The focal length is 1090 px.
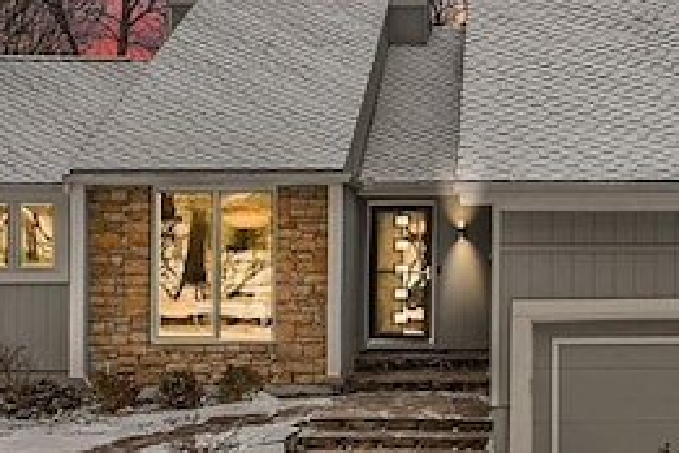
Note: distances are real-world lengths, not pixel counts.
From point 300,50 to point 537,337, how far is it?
7.84 m

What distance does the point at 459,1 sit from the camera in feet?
95.6

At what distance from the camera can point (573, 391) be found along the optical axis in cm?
933

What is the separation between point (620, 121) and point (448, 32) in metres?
8.52

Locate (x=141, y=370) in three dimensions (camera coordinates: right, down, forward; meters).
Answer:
(-2.36, 1.77, 14.06)

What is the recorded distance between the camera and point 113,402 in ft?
43.5

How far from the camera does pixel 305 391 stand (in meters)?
13.3

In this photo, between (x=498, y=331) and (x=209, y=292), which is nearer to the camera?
(x=498, y=331)

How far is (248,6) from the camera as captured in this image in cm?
1725

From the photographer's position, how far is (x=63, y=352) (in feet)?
48.5

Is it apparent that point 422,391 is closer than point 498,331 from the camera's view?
No

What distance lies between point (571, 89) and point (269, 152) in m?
4.40

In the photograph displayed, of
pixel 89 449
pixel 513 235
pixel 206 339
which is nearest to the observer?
pixel 513 235

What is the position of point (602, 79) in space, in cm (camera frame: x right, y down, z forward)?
(263, -148, 1073)

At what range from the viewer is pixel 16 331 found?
14864mm

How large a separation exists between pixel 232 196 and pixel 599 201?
597 cm

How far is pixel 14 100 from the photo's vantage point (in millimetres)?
16792

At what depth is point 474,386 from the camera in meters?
12.6

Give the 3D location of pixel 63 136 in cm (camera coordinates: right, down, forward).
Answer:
(-367, -123, 1580)

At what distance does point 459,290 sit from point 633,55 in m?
4.14

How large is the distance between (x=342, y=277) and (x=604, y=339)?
15.5 feet

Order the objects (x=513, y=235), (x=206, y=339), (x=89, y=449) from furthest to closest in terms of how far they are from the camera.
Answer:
(x=206, y=339), (x=89, y=449), (x=513, y=235)

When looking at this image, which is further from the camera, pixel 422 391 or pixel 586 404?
pixel 422 391
